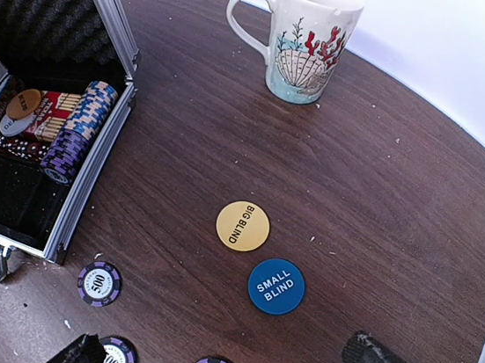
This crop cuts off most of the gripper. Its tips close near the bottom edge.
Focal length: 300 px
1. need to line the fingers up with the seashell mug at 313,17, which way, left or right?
right
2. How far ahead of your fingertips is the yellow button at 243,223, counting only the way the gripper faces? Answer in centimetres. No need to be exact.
17cm
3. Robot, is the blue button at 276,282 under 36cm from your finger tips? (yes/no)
yes
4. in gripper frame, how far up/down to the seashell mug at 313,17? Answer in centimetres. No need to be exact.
up: 14cm
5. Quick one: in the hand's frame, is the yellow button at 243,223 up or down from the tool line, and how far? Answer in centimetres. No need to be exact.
down: 4cm
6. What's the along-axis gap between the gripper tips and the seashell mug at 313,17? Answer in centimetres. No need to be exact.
21cm
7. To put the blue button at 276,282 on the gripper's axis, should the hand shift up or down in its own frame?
down
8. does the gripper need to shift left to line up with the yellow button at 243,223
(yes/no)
no
